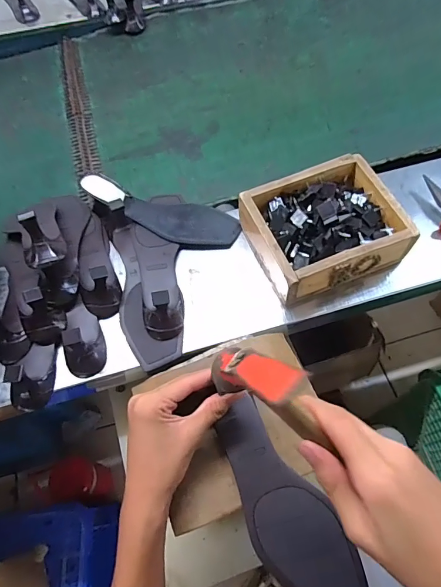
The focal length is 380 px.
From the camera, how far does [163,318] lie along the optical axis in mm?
459

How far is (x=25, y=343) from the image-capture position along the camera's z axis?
0.464 metres

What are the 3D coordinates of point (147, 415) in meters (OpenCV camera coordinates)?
(-0.063, 0.106, 0.330)

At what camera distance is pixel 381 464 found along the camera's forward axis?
22.2 cm

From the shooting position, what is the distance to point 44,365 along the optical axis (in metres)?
0.462

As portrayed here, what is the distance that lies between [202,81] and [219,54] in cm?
8.6

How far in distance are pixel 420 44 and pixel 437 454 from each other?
0.791 m

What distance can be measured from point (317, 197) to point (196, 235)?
0.170 metres

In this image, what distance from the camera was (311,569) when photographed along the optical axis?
0.340m

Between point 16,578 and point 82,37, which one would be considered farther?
point 82,37

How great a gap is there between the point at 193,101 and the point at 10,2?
1.720 ft

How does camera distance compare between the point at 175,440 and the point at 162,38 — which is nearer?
the point at 175,440

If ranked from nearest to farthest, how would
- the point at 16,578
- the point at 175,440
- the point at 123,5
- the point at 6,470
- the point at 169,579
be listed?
the point at 175,440, the point at 169,579, the point at 16,578, the point at 123,5, the point at 6,470

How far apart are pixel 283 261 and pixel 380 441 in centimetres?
25.0

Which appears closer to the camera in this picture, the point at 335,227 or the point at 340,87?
the point at 335,227

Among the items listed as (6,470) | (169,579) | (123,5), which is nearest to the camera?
(169,579)

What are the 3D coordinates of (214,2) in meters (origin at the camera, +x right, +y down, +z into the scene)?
(-0.014, -0.636, 0.851)

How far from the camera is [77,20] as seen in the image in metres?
0.842

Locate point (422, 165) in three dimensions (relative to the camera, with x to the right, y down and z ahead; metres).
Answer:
(0.310, -0.196, 0.586)

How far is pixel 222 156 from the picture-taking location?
0.649 meters

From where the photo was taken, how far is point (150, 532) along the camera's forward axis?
31.7cm

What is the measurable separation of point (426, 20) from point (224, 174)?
0.587m

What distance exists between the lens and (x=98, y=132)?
0.698 metres
